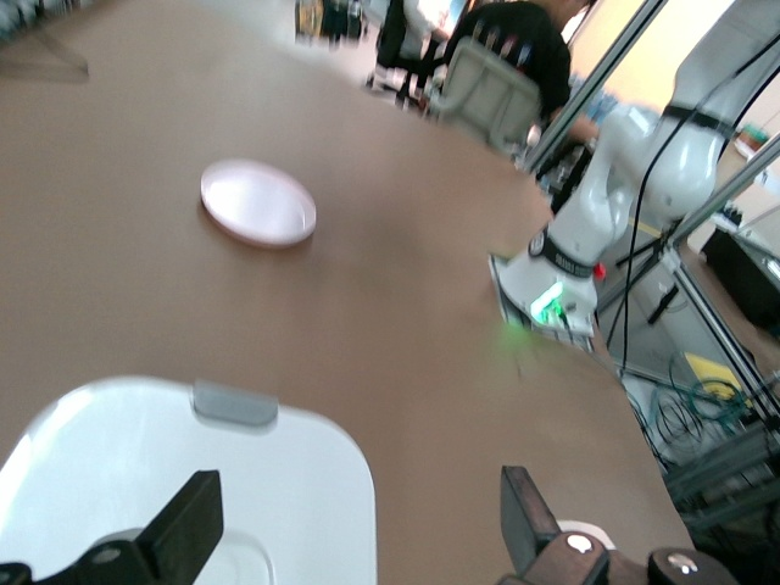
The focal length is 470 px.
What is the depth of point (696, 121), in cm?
66.4
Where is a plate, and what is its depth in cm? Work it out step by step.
Position in the image: (263, 207)
Edge pixels: (201, 185), (314, 223)
Apparent span = sqrt((314 - 201)^2 + (223 - 185)^2) = 119 px
Real span ≈ 18.5 cm
Distance from the camera = focal length * real span / apparent span = 470 * 18.5 / 119 = 73.1 cm
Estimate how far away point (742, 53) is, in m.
0.612
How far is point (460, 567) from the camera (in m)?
0.525
